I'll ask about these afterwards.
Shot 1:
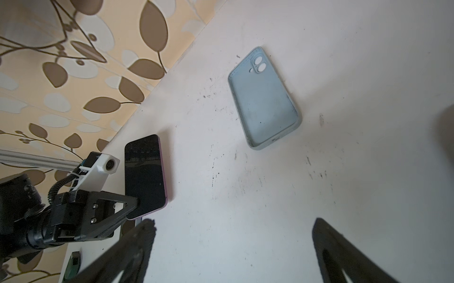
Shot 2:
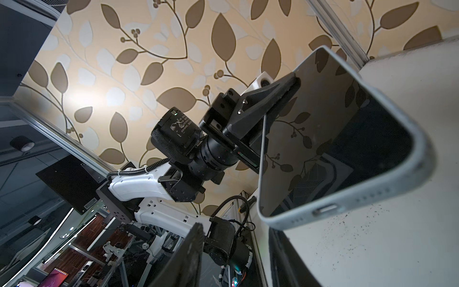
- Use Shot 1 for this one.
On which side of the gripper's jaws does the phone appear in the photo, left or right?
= left
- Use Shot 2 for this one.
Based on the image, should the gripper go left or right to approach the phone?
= right
